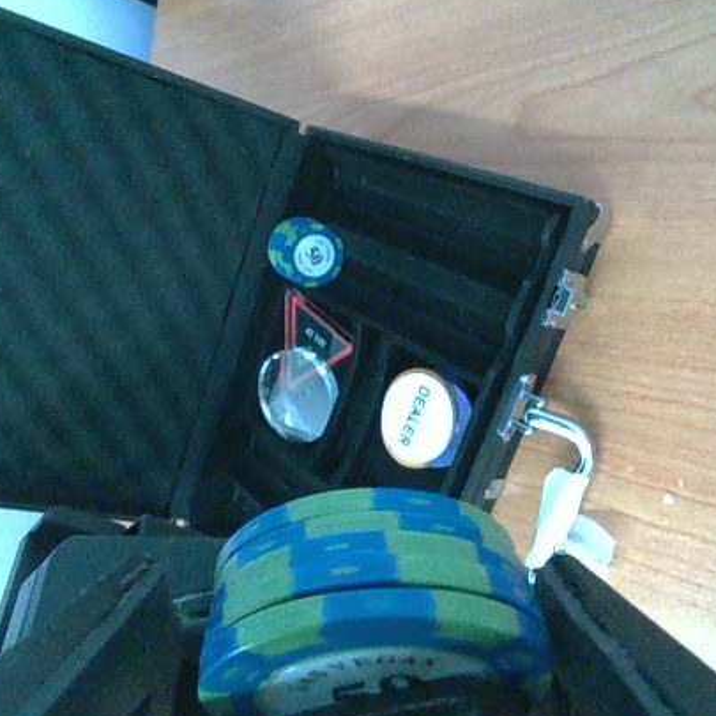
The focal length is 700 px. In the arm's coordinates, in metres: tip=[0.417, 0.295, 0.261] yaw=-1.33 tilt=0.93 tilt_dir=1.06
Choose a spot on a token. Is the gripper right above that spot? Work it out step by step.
Token: at (315, 653)
Going straight down, the gripper lands at: (349, 589)
Offset right in the picture ≈ 0.015 m (measured parallel to the ground, though from here the point appears left of the landing spot)
Offset up in the picture ≈ -0.001 m
Picture right, in the arm's axes = (cos(yaw), sin(yaw)) = (cos(-1.33), sin(-1.33)) = (0.238, -0.971)
Picture up, in the arm's axes = (-sin(yaw), cos(yaw)) = (0.971, 0.238)
Move = offset right * picture right + offset up * picture up = 0.015 * (0.238, -0.971) + (-0.001) * (0.971, 0.238) = (0.003, -0.015) m
New position = tip + move = (0.417, 0.295) + (0.003, -0.015) = (0.420, 0.280) m
Length of the move = sqrt(0.003^2 + (-0.015)^2) = 0.015 m
Lined up (within 0.02 m)? 0.015 < 0.02, so yes
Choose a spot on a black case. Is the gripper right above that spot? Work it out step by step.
Black case: at (83, 310)
Going straight down, the gripper lands at: (349, 589)
Offset right in the picture ≈ -0.347 m
Offset up in the picture ≈ 0.099 m
Picture right, in the arm's axes = (cos(yaw), sin(yaw)) = (cos(-1.33), sin(-1.33)) = (0.238, -0.971)
Picture up, in the arm's axes = (-sin(yaw), cos(yaw)) = (0.971, 0.238)
Move = offset right * picture right + offset up * picture up = -0.347 * (0.238, -0.971) + 0.099 * (0.971, 0.238) = (0.014, 0.360) m
New position = tip + move = (0.417, 0.295) + (0.014, 0.360) = (0.431, 0.655) m
Length of the move = sqrt(0.014^2 + 0.360^2) = 0.360 m
Lined up (within 0.02 m)? 0.360 >= 0.02, so no
